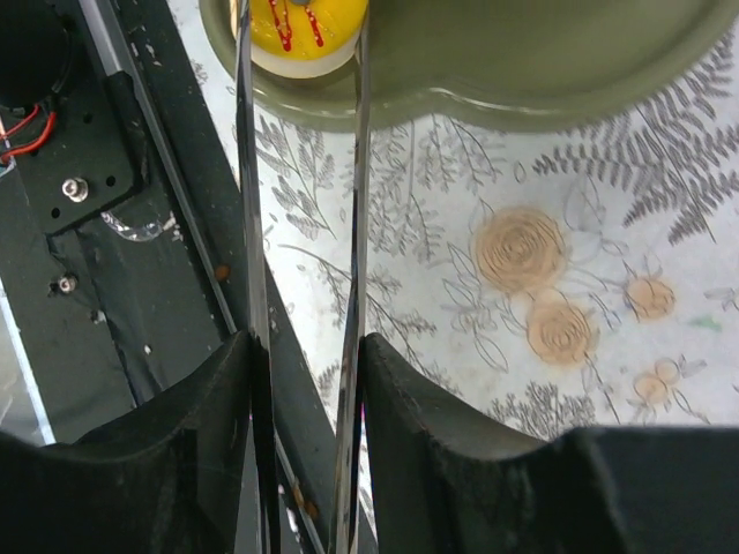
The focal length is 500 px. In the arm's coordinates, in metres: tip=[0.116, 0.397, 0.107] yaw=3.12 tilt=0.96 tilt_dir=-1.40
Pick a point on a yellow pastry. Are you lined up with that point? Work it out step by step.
Yellow pastry: at (303, 35)
Spot straight below the gripper: (363, 331)
Offset right in the image ≈ -0.013 m
Offset up in the image ≈ 0.122 m
Image right, in the arm's axes = (cos(yaw), sin(yaw)) = (cos(3.12), sin(3.12)) = (-1.000, 0.022)
Image up, in the arm's axes = (-sin(yaw), cos(yaw)) = (-0.022, -1.000)
Move = offset right × image right + offset up × image up = -0.013 × (-1.000, 0.022) + 0.122 × (-0.022, -1.000) = (0.010, -0.122) m
Target = tip + move = (0.116, 0.397) + (0.010, -0.122) = (0.126, 0.275) m
Length of the move = √(0.010² + (-0.122)²) = 0.122 m
Lined up (within 0.02 m)? 0.122 ≥ 0.02, so no
